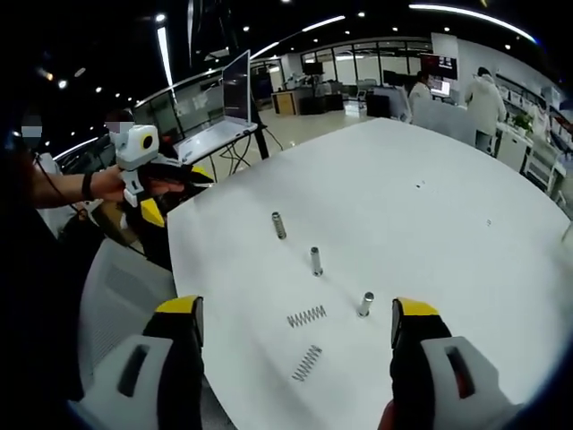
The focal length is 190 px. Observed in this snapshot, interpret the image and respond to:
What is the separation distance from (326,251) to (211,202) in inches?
14.56

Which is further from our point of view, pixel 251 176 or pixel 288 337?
pixel 251 176

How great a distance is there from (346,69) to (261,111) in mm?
3086

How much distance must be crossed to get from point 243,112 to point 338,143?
1.225 ft

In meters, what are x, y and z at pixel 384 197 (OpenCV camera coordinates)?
(0.208, -0.050, 0.399)

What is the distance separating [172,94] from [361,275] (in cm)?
656.3

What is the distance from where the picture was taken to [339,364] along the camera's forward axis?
0.18 metres

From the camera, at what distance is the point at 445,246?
267 mm

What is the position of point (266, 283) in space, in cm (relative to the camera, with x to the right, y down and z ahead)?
(-4.5, 10.4, 29.5)

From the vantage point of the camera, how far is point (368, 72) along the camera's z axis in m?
4.16

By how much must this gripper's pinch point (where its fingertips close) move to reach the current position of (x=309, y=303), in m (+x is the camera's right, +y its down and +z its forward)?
(0.018, 0.060, 0.132)

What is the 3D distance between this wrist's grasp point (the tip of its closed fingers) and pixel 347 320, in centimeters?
14.4

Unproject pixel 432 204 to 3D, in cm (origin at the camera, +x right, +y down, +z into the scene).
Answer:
(31.9, -3.4, 35.1)

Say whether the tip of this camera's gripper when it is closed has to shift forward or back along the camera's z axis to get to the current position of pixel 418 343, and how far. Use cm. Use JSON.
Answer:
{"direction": "back", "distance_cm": 7.1}

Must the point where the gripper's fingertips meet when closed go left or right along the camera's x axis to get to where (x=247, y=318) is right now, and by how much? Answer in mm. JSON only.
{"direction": "left", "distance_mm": 74}

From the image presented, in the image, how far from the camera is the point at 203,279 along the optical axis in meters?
0.32

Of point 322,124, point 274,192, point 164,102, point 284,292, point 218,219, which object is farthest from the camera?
point 164,102

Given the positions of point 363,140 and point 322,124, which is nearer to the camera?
point 363,140

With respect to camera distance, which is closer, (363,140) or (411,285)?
(411,285)

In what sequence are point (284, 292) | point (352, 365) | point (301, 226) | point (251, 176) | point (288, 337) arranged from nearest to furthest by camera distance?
point (352, 365) < point (288, 337) < point (284, 292) < point (301, 226) < point (251, 176)

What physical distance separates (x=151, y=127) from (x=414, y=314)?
386 mm

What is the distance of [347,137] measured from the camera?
720 mm

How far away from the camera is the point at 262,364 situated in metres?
0.20

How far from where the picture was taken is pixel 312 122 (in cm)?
375.6

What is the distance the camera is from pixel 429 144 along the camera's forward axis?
1.949 feet

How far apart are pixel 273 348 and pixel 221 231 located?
0.29 meters

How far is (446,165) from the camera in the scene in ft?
1.52
